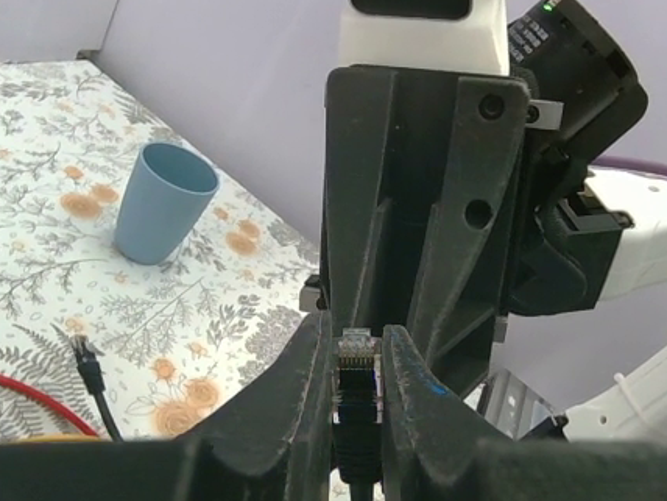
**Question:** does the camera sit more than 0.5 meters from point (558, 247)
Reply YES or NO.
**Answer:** NO.

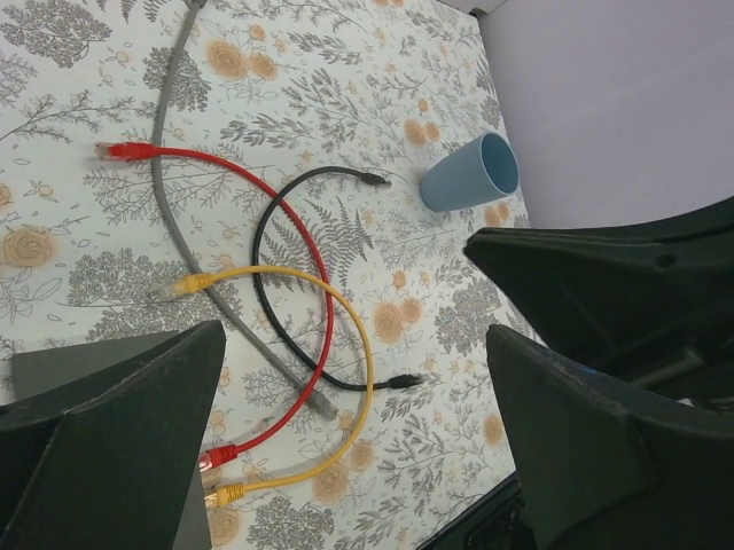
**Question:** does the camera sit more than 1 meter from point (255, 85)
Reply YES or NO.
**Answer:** NO.

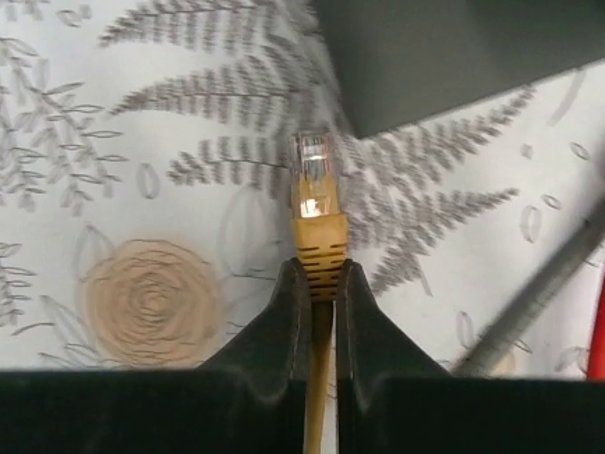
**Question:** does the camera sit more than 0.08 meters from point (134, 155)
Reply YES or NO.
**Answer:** YES.

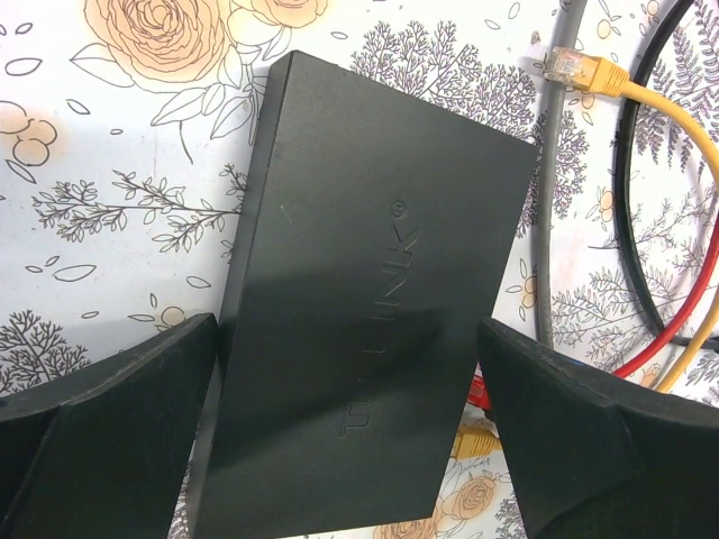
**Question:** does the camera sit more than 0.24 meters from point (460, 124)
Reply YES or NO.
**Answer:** NO.

